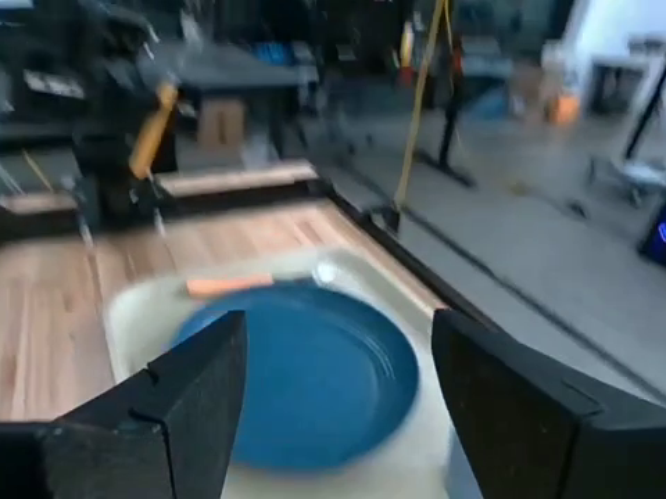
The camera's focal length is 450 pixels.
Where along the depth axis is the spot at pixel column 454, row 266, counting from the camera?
2.46 m.
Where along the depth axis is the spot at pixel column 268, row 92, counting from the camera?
1.14 m.
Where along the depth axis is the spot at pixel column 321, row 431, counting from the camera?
0.41 m.
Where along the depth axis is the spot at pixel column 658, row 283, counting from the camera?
2.54 m.
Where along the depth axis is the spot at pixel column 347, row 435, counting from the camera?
0.41 m.
